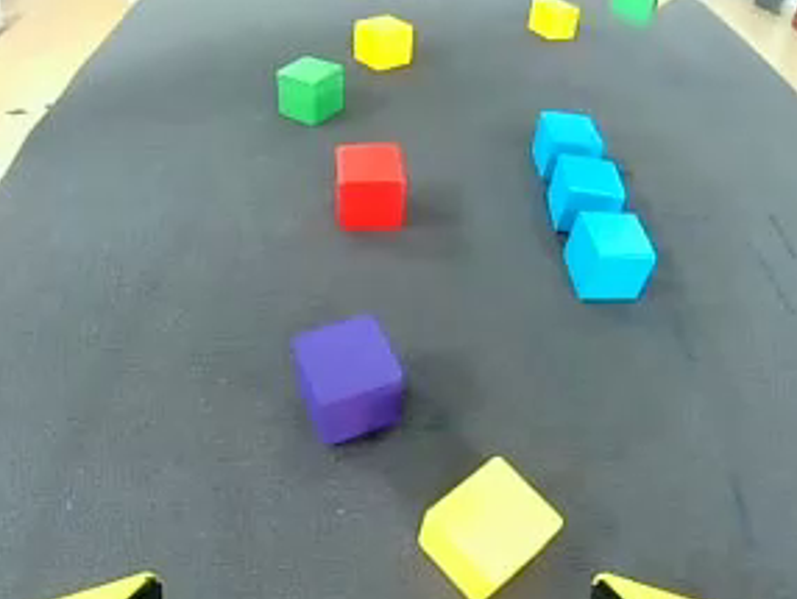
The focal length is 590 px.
Q1. the purple cube seen at (346, 380), width
Report lengths in m.
A1. 0.034

